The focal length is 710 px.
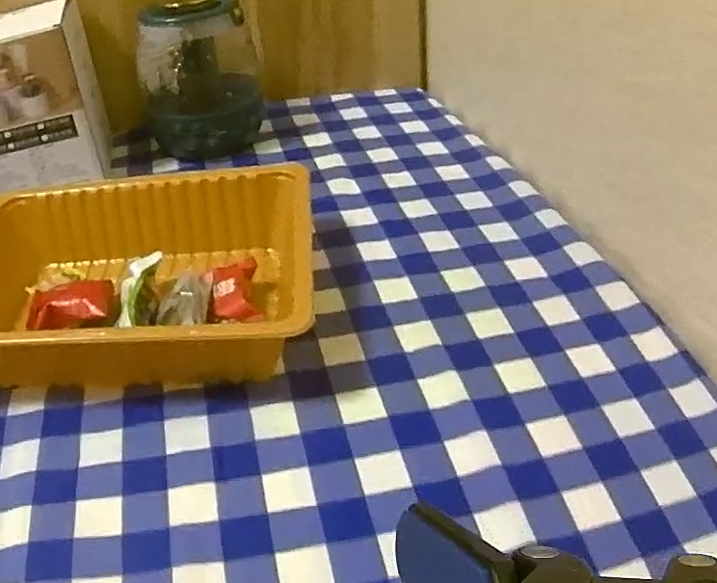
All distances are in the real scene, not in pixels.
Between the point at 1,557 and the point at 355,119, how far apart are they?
23.95 inches

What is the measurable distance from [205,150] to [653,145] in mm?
443

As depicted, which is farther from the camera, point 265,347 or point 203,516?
point 265,347

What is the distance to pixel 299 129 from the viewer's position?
79.3 centimetres

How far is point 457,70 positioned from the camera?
2.635 feet

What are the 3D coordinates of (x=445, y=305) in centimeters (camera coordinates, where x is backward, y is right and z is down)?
(-53.4, 6.5, 1.0)

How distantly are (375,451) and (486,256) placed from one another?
0.225 metres

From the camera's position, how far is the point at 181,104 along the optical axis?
695 mm

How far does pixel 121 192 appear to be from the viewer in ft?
1.874

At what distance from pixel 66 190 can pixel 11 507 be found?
0.294 metres

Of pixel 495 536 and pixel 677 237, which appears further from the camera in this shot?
pixel 677 237

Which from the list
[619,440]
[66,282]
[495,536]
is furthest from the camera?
[66,282]

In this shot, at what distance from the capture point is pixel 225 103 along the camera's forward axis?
0.710 meters

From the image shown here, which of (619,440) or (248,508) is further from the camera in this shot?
(619,440)

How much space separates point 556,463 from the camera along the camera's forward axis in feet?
1.347

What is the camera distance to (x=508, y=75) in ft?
2.254

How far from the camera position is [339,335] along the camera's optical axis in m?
0.509

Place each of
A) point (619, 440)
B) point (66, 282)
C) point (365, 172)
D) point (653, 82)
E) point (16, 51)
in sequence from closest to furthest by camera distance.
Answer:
point (619, 440) → point (653, 82) → point (66, 282) → point (16, 51) → point (365, 172)

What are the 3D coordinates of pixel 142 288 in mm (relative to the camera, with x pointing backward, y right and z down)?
(-508, -157, -3)

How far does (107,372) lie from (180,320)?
0.061 metres

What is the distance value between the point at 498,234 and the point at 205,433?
310mm

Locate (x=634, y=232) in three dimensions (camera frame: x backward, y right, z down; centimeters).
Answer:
(-54.1, 22.0, -4.8)

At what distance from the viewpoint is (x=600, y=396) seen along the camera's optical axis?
0.455m
